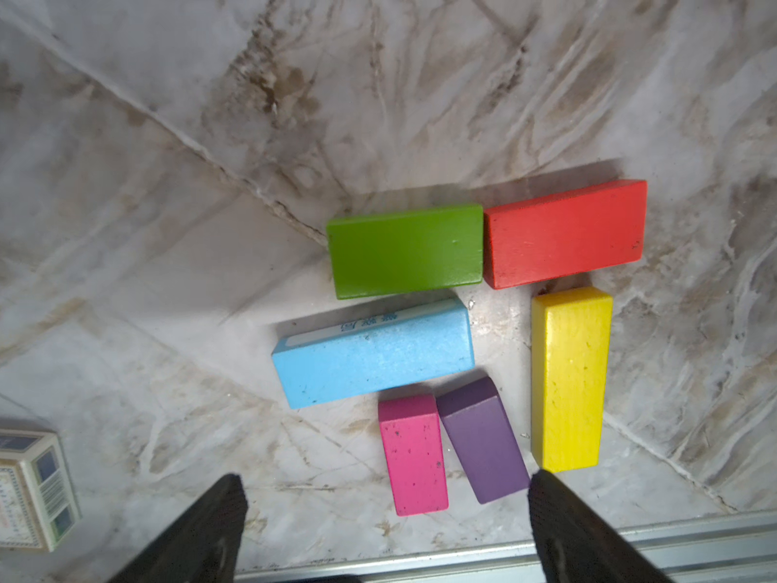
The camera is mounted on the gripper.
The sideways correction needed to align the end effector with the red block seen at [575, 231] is 2.9in to the right.
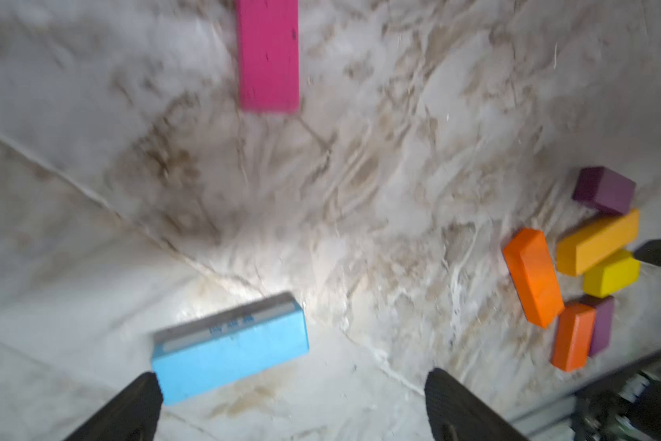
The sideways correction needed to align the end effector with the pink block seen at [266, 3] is 0.5in to the left.
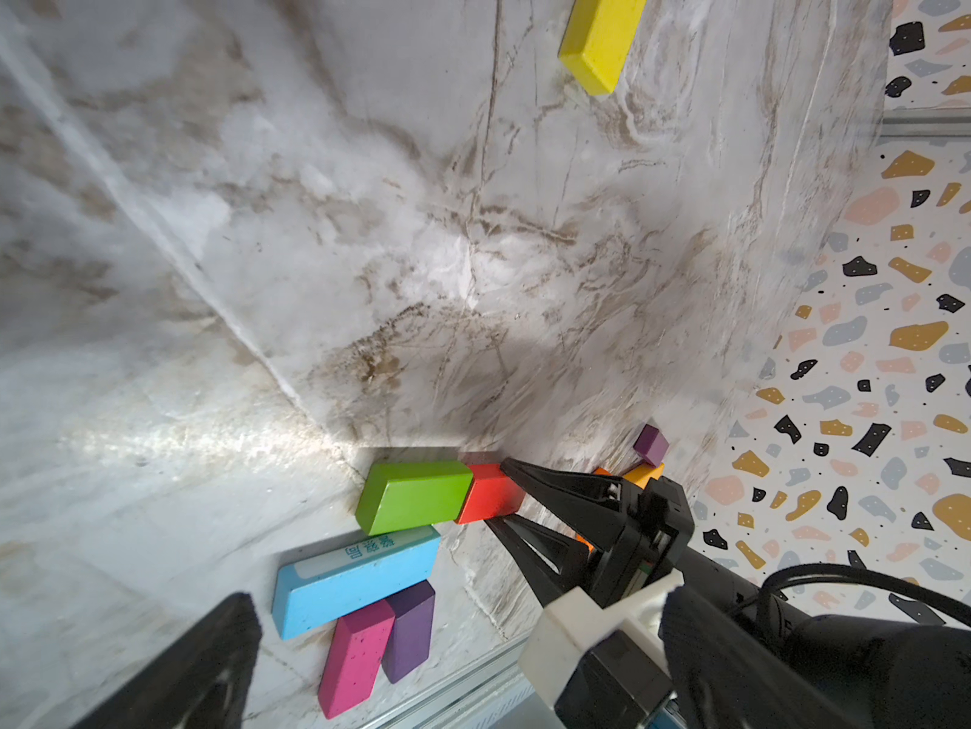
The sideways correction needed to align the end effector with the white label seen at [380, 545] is 1.6in to the left.
